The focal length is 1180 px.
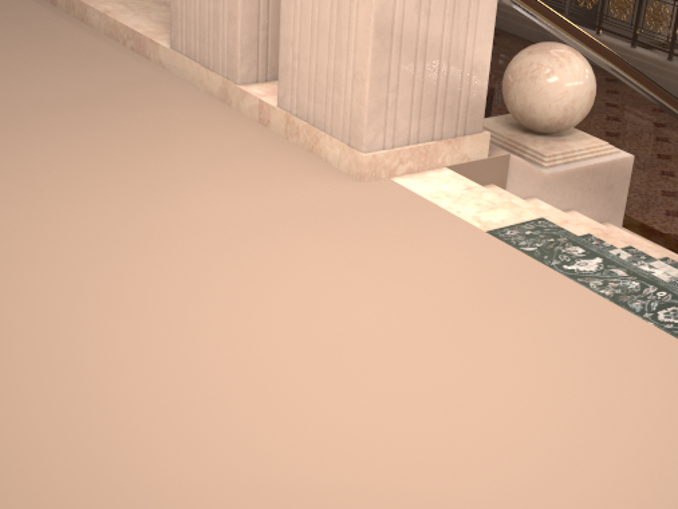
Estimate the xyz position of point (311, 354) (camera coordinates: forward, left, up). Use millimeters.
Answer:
(3835, 87, -324)

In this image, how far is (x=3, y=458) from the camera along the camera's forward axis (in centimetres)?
324

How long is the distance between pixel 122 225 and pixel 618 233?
8.37ft

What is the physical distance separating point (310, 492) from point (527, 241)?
6.33 feet

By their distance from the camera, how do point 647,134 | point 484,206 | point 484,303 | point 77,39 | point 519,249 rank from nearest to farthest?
point 484,303 → point 519,249 → point 484,206 → point 77,39 → point 647,134

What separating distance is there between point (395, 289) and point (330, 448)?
3.45 feet

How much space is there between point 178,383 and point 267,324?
1.54 ft

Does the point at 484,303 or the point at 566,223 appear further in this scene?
the point at 566,223

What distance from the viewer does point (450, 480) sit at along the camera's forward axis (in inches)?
127

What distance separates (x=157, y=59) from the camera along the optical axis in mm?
6597

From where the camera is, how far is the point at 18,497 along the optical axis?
122 inches

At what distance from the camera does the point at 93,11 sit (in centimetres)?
714

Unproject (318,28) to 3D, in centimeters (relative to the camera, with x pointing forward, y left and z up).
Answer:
(531, 8, 99)

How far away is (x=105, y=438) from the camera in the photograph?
335cm

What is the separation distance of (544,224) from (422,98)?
0.83m

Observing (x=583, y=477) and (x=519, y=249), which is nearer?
(x=583, y=477)

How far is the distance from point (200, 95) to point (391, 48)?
56.6 inches

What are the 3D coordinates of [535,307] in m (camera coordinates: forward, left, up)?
(4.23, -0.71, -0.19)

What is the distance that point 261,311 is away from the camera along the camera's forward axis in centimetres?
409

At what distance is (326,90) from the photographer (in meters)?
5.35

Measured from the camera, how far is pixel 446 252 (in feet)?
15.1

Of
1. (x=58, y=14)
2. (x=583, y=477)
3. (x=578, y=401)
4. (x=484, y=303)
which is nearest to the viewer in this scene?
(x=583, y=477)
